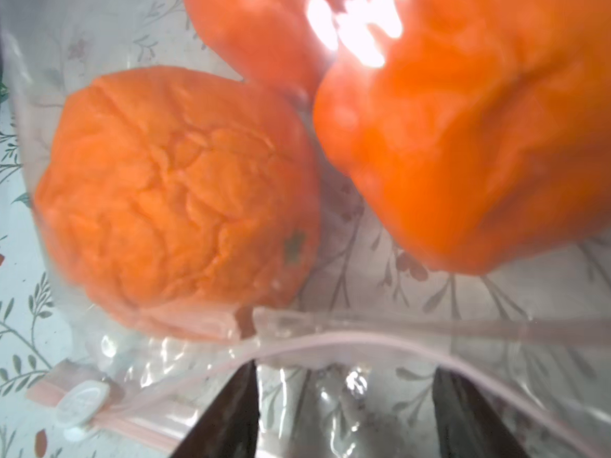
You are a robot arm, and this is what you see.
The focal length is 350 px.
Input: how much the gripper must go left-right, up-down and front-back for touching the orange located at (508, 133), in centimeters?
Output: Right by 2.9 cm / up by 6.7 cm / forward by 0.0 cm.
